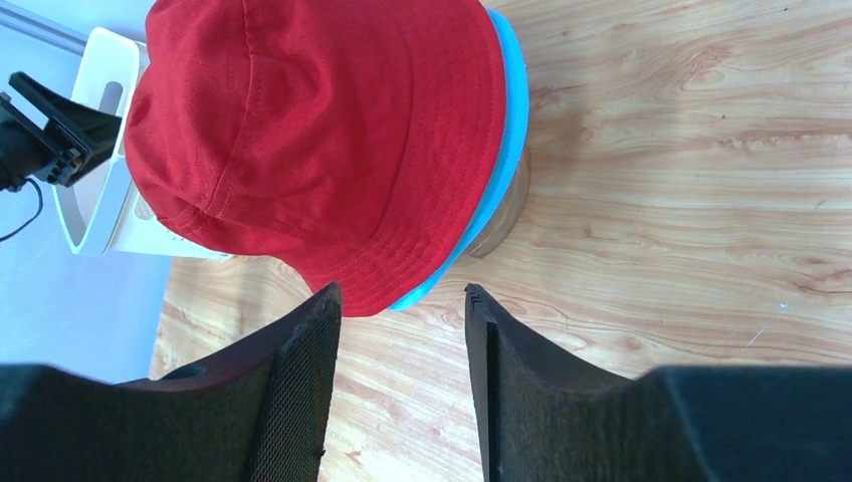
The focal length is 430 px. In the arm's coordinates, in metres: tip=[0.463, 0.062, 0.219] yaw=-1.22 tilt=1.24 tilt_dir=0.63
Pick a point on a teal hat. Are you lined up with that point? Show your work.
Teal hat: at (515, 121)
Spot straight below the gripper: (598, 327)
Error right in the image ≈ 0.008 m (measured in the arm's xy plane; from this camera angle, the point appears left of the landing spot)
Error up in the image ≈ 0.100 m
Image right, in the arm's axes = (cos(yaw), sin(yaw)) = (cos(-1.22), sin(-1.22)) = (0.344, -0.939)
Image up, in the arm's axes = (-sin(yaw), cos(yaw)) = (0.939, 0.344)
Move = error right × image right + error up × image up = 0.008 × (0.344, -0.939) + 0.100 × (0.939, 0.344) = (0.097, 0.027) m
Target = tip + move = (0.463, 0.062) + (0.097, 0.027) = (0.560, 0.089) m
Distance to move = √(0.097² + 0.027²) = 0.101 m
Lined up (within 0.02 m)? 0.101 ≥ 0.02, so no
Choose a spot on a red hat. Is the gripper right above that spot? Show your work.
Red hat: at (322, 141)
Spot straight below the gripper: (598, 327)
Error right in the image ≈ -0.050 m
Error up in the image ≈ 0.075 m
Image right, in the arm's axes = (cos(yaw), sin(yaw)) = (cos(-1.22), sin(-1.22)) = (0.344, -0.939)
Image up, in the arm's axes = (-sin(yaw), cos(yaw)) = (0.939, 0.344)
Move = error right × image right + error up × image up = -0.050 × (0.344, -0.939) + 0.075 × (0.939, 0.344) = (0.053, 0.073) m
Target = tip + move = (0.463, 0.062) + (0.053, 0.073) = (0.516, 0.135) m
Distance to move = √(0.053² + 0.073²) = 0.090 m
Lined up (within 0.02 m)? 0.090 ≥ 0.02, so no
